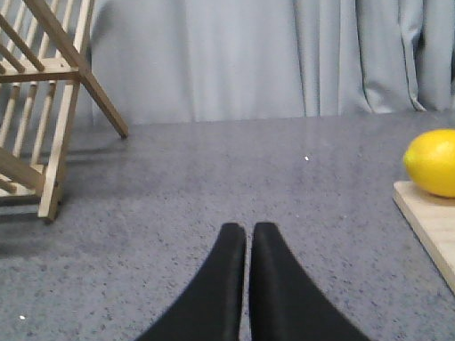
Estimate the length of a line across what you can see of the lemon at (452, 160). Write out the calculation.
Actual size ≈ 6.2 cm
Endpoints: (452, 129), (452, 198)
Apparent size = 198 - 129 = 69 px
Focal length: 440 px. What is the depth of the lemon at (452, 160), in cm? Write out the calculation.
Depth = focal length · actual size / apparent size = 440 · 6.2 / 69 = 39.5 cm
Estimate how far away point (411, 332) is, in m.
0.29
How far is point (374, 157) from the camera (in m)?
0.58
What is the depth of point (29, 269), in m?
0.38
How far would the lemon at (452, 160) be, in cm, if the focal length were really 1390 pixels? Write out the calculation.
Depth = focal length · actual size / apparent size = 1390 · 6.2 / 69 = 124.9 cm
